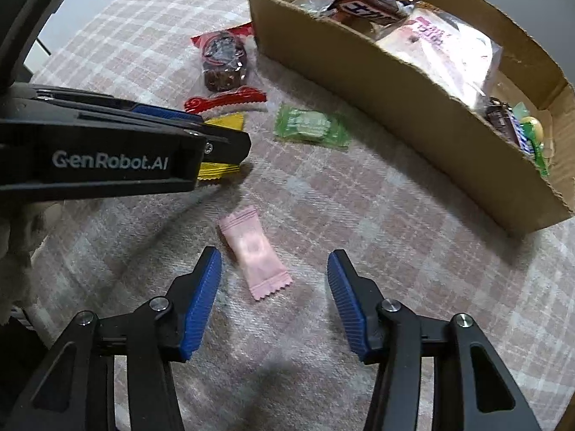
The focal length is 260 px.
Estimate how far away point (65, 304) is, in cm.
13.5
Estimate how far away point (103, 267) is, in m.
0.143
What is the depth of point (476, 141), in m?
0.102
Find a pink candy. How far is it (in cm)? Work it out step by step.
Position in the image: (255, 259)
Edge pixels: (236, 261), (270, 244)
Span in pixels = sqrt((270 - 236)^2 + (261 - 244)^2) = 38 px
True span: about 2.1 cm
Distance from the camera = focal length * true span / span in pixels = 260 * 2.1 / 38 = 14.4 cm
